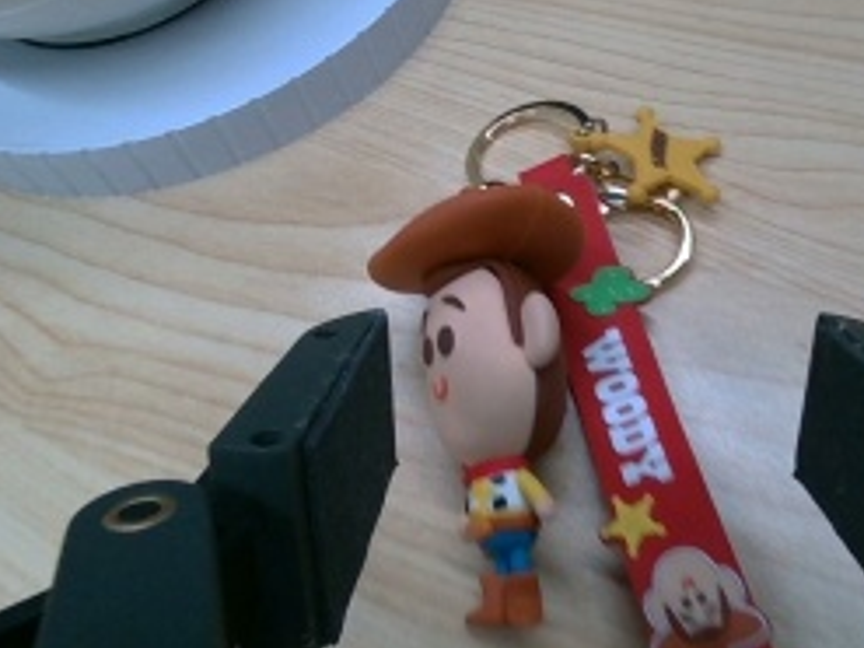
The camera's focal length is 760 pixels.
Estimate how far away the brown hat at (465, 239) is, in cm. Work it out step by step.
True span ≈ 3.5 cm
Endpoints: (384, 246), (583, 229)
Span in the image = √((583 - 384)² + (246 - 229)²) = 200 px
Depth = focal length · true span / span in the image = 760 · 3.5 / 200 = 13.3 cm
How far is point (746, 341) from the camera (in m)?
0.147
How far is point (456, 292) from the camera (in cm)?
12.8
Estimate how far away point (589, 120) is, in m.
0.176
